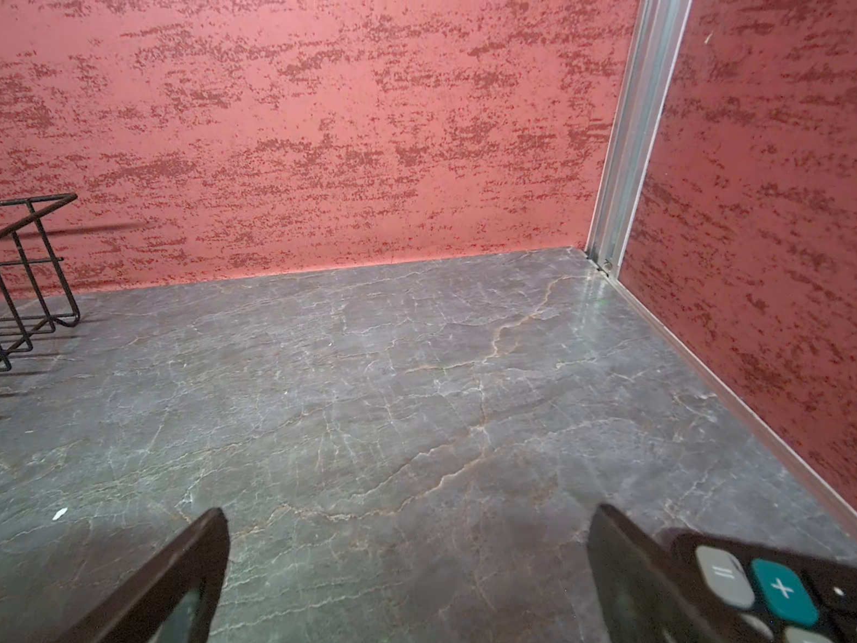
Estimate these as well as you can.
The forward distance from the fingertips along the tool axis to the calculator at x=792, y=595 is 3.0 cm.
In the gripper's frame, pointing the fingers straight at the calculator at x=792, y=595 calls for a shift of 16.5 cm right and 8.0 cm down.
